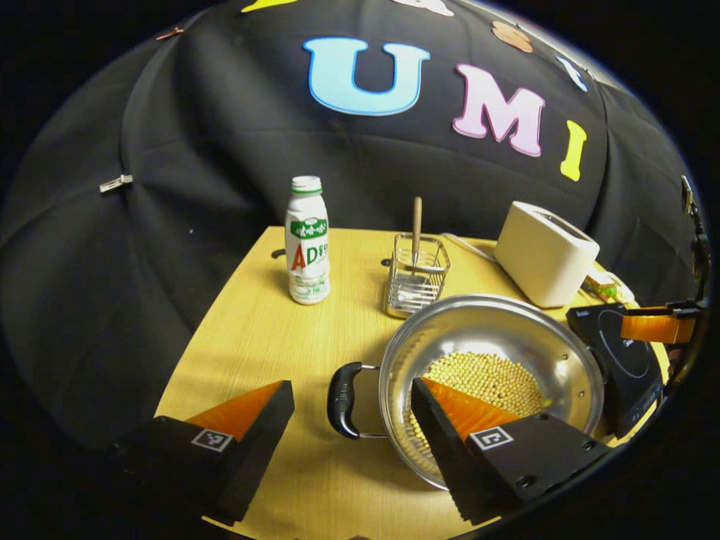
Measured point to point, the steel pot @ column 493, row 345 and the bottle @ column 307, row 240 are 28.8 cm apart.
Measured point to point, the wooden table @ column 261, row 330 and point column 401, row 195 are 55.7 cm apart.
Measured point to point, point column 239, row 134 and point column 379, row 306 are 55.3 cm apart.
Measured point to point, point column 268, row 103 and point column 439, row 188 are 54.6 cm apart.
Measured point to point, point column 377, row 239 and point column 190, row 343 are 46.9 cm apart.
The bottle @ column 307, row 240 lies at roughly 28.7 cm from the camera.
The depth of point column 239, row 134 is 45.2 cm.
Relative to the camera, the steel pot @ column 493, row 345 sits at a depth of 27.5 cm.
